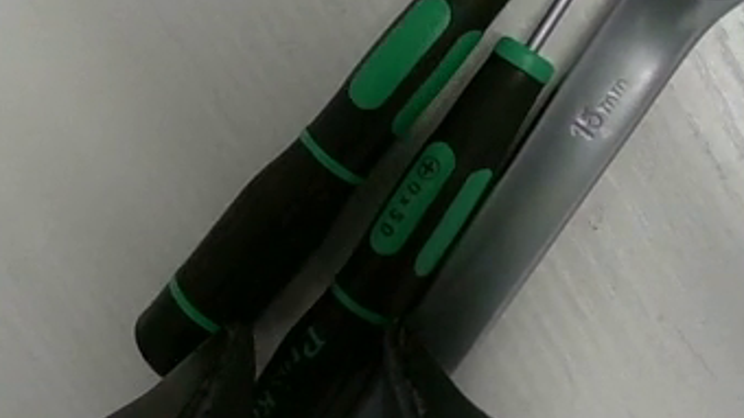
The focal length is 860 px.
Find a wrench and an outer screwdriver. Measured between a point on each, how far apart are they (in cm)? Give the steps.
Wrench: at (637, 86), depth: about 13.2 cm
Outer screwdriver: at (364, 132), depth: about 13.8 cm
Difference in the image plane: about 4.3 cm
Depth difference = 13.8 - 13.2 = 0.6 cm
Distance = sqrt(difference in the image plane^2 + depth difference^2) = sqrt(4.3^2 + 0.6^2) = 4.3 cm
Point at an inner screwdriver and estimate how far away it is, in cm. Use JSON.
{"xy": [429, 198], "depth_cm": 13.8}
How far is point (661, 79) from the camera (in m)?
0.132
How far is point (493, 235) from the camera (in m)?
0.144
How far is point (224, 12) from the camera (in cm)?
14.9
